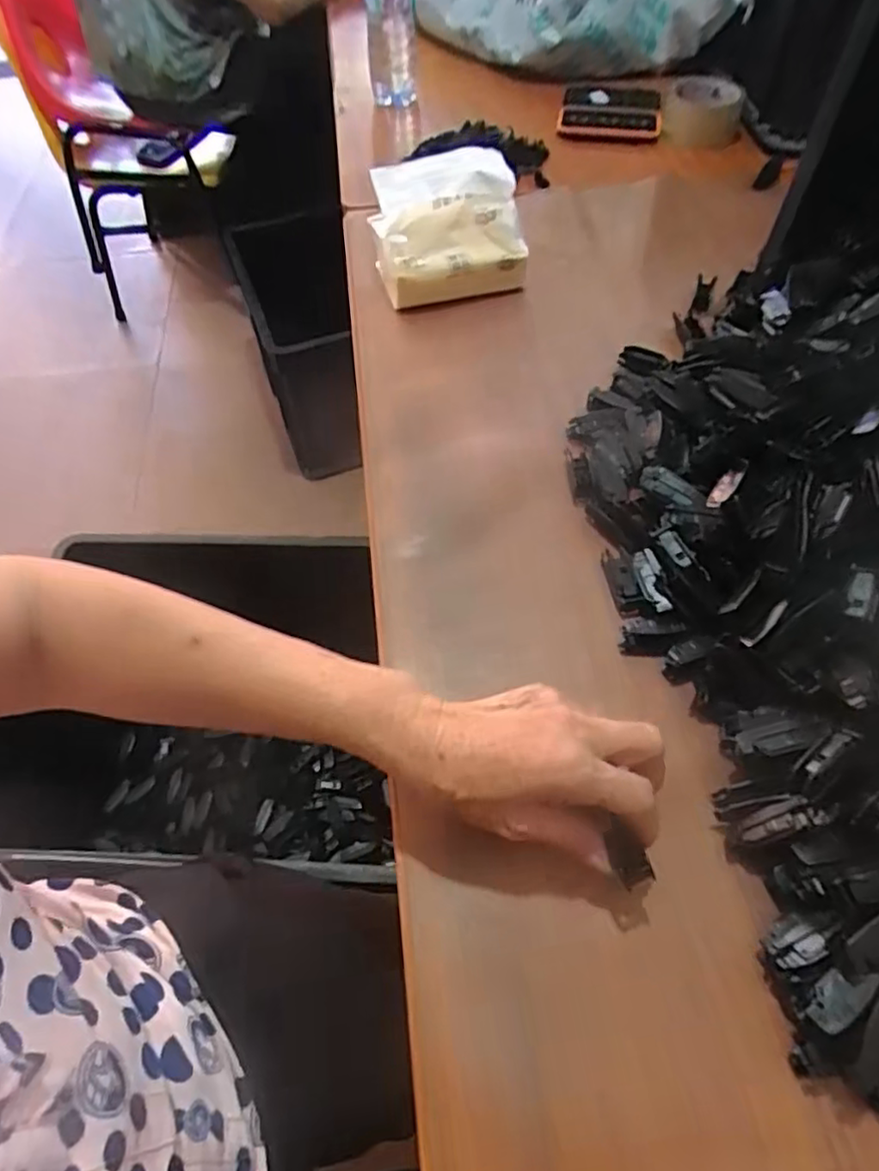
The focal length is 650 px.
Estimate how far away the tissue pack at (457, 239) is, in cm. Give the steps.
Edge pixels: (374, 240), (518, 214)
Actual size ≈ 14.2 cm
Size in pixels = √((518 − 374)² + (240 − 214)²) = 146 px
Distance = focal length × actual size ÷ size in pixels = 650 × 14.2 ÷ 146 = 63.2 cm
